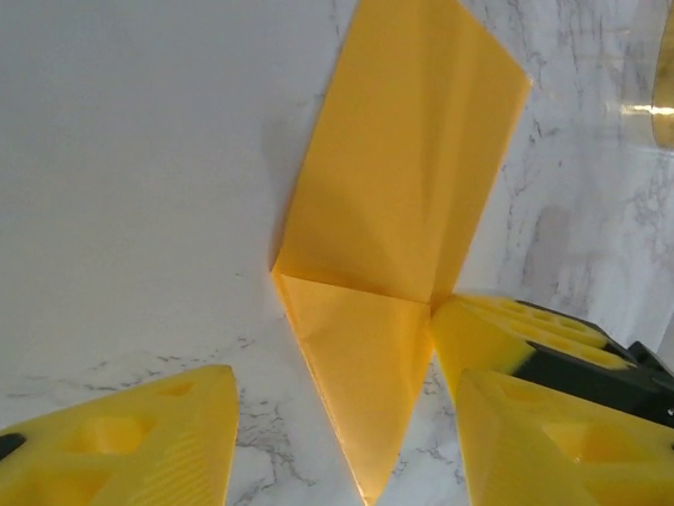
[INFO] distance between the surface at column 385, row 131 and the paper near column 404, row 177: 1.9 centimeters
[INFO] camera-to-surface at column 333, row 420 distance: 17.1 centimeters
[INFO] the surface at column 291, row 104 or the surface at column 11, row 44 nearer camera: the surface at column 11, row 44
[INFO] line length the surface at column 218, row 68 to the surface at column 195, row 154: 2.0 centimeters
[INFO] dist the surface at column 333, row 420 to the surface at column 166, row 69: 12.9 centimeters
